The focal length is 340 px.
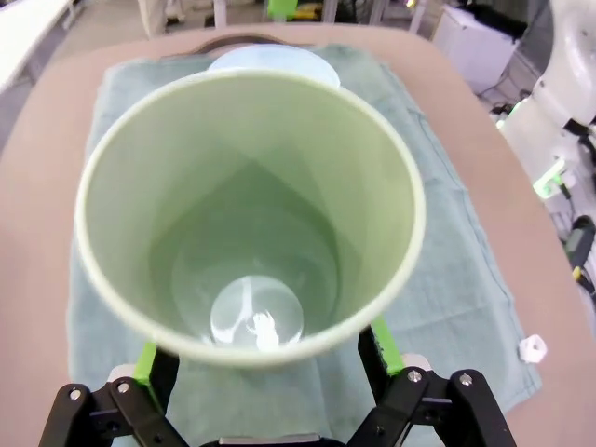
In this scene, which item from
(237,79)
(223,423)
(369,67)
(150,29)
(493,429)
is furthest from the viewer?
(150,29)

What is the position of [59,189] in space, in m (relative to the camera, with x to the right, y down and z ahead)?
(-0.216, -0.038, 0.262)

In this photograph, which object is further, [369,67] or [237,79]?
[369,67]

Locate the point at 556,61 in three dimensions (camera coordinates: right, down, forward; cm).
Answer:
(39.6, -25.2, 34.4)

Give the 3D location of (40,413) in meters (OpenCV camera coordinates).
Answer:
(-0.182, 0.133, 0.170)

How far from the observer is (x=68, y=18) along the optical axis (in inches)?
84.36

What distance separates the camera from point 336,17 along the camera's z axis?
1.675m

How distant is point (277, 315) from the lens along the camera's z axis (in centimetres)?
18.6

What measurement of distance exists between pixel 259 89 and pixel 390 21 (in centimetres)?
285.7

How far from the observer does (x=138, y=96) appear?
1.005ft

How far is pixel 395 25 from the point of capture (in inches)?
89.45

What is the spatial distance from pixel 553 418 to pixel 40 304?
0.440 m

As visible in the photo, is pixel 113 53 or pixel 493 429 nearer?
pixel 493 429

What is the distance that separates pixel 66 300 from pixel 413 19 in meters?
2.296

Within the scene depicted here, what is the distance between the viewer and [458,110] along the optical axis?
1.194 ft

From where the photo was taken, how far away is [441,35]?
1.621 metres

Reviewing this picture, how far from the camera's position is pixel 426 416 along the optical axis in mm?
91

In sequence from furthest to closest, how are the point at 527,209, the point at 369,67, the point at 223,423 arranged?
the point at 369,67 > the point at 527,209 > the point at 223,423

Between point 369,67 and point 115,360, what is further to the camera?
point 369,67

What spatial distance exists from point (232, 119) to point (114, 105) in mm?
244

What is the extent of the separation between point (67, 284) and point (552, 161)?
66.1cm

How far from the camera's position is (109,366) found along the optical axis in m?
0.186

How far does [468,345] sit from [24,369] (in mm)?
337
